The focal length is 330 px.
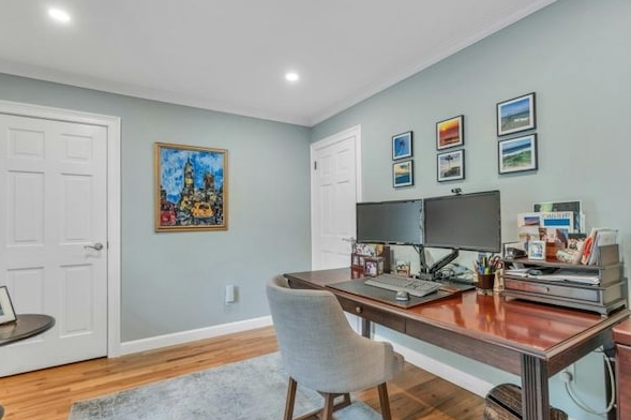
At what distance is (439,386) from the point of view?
7.43 ft

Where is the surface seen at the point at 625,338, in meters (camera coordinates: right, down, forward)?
(1.06, 0.44, 1.14)

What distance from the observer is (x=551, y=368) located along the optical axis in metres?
1.05

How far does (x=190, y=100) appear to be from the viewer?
10.5ft

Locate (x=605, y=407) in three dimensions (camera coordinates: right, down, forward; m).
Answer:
(1.36, 0.92, 1.55)

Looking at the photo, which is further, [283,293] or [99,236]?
[99,236]

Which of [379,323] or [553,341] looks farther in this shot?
[379,323]

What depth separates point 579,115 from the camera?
1.71 metres

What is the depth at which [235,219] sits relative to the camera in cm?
344

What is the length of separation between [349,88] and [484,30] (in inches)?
46.9

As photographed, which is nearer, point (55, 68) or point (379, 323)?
point (379, 323)

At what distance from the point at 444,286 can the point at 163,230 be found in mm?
2461

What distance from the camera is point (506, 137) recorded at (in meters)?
2.02

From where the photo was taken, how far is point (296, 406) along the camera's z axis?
2027mm

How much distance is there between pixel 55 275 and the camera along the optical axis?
2.65 metres

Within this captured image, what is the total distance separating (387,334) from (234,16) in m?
2.65

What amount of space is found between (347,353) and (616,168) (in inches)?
59.9

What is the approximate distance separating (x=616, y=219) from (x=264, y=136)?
299cm

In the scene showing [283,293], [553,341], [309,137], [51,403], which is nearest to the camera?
[553,341]

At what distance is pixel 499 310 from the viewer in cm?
146

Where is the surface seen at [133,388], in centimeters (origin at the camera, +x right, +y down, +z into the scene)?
(-127, 124, 227)

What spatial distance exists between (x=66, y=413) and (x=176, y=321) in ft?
3.75

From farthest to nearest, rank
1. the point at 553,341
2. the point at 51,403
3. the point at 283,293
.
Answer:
1. the point at 51,403
2. the point at 283,293
3. the point at 553,341
